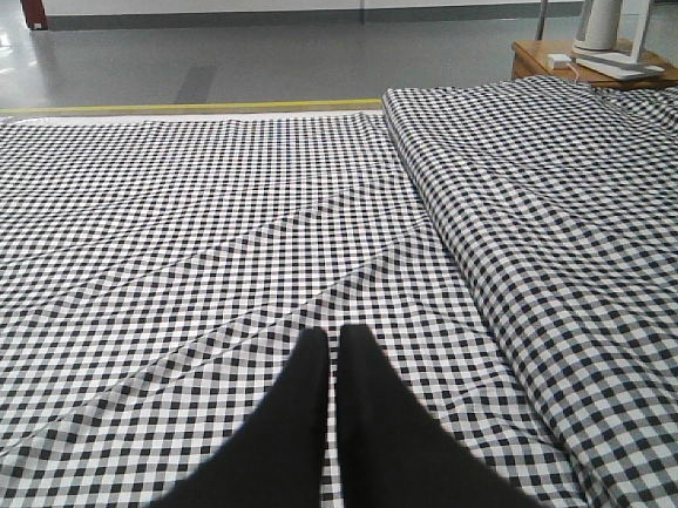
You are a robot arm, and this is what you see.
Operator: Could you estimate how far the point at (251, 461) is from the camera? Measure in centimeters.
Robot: 7.2 centimeters
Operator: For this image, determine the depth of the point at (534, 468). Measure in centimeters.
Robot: 59.6 centimeters
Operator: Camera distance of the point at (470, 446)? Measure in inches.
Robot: 24.4 inches
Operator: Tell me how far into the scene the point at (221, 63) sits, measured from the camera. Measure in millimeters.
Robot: 3653 millimeters
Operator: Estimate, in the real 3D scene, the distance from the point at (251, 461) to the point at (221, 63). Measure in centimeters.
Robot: 386.2 centimeters
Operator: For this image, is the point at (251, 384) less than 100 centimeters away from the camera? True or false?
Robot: True
